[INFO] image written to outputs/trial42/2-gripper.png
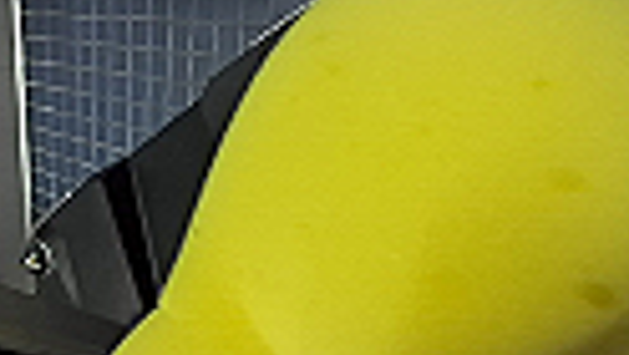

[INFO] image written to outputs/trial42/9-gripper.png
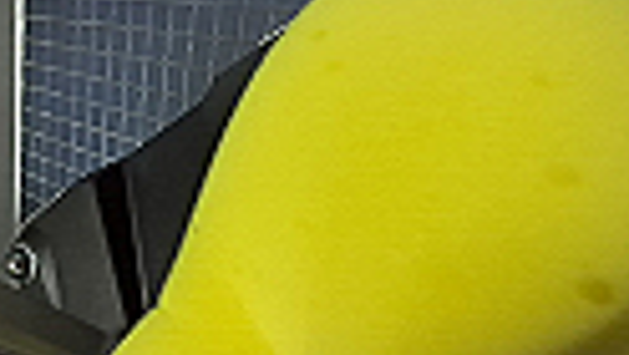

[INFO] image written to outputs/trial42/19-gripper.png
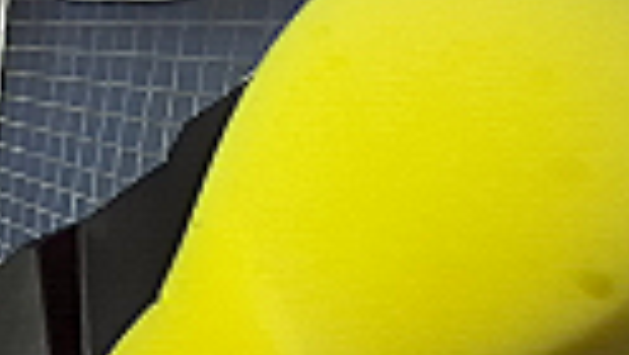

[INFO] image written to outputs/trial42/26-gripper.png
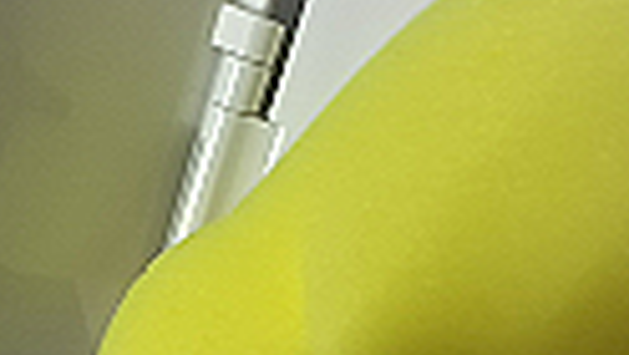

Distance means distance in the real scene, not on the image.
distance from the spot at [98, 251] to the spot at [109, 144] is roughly 2.1 in
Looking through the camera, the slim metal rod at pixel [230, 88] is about 8.0 in away.
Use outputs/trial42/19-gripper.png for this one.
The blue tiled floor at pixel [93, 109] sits 29.6 in from the camera.
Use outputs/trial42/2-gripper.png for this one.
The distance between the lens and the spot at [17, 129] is 39.3 in.
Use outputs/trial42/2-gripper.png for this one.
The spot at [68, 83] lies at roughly 36.0 in from the camera.
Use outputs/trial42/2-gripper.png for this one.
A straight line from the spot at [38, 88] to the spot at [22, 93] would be 2.4 in long.
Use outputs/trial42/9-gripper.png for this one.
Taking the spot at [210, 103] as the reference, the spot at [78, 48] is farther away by 18.1 in.
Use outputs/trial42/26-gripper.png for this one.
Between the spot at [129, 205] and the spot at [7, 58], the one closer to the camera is the spot at [7, 58].
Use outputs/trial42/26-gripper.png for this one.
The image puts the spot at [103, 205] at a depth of 7.9 in.
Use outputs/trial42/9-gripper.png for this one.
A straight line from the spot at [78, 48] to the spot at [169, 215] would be 22.8 in long.
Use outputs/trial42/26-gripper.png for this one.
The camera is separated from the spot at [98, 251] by 8.1 in.
